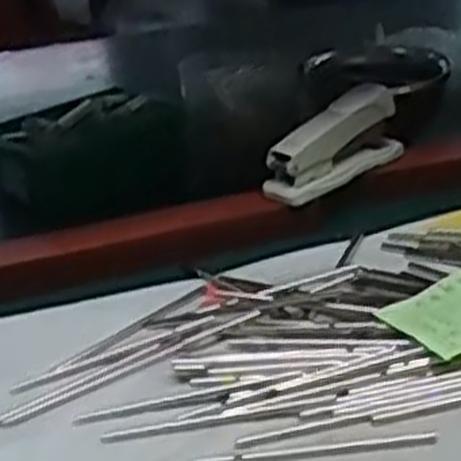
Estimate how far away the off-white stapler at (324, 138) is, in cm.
69.3
